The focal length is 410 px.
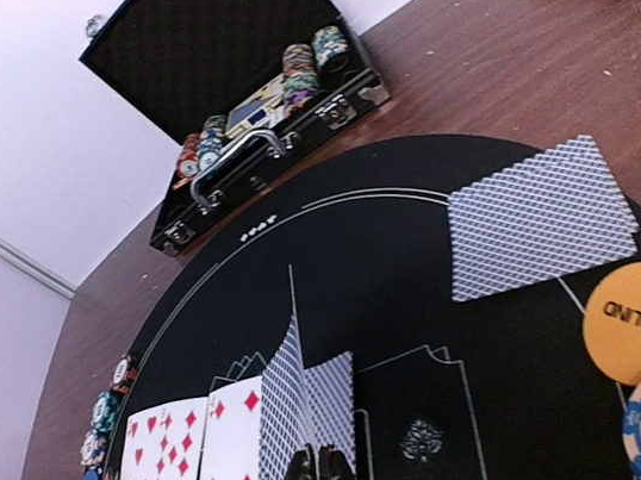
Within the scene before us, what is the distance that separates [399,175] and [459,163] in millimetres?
43

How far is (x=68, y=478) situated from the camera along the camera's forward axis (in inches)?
13.21

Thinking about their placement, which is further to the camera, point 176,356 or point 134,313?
point 134,313

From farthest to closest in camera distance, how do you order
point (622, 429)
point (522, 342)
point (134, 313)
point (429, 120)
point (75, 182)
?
point (75, 182)
point (134, 313)
point (429, 120)
point (522, 342)
point (622, 429)

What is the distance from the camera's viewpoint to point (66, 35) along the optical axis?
1.450ft

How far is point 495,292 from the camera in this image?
6.42 inches

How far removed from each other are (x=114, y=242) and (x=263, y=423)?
2.034 feet

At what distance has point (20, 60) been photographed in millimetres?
451

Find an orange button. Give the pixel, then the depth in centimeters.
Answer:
(638,320), 11.4 centimeters

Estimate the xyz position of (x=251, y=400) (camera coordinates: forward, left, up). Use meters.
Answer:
(0.226, 0.041, -0.096)

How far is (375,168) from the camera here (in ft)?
0.91

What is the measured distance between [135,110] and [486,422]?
58.1 centimetres

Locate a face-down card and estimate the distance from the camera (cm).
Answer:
[539, 218], 17.0 cm

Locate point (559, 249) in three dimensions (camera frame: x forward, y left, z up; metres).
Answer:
(0.154, -0.103, -0.004)

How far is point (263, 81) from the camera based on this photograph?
0.49 metres

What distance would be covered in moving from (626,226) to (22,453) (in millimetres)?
853

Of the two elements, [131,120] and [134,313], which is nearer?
[134,313]

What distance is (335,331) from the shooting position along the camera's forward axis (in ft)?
0.71

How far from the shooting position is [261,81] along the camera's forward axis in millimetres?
494
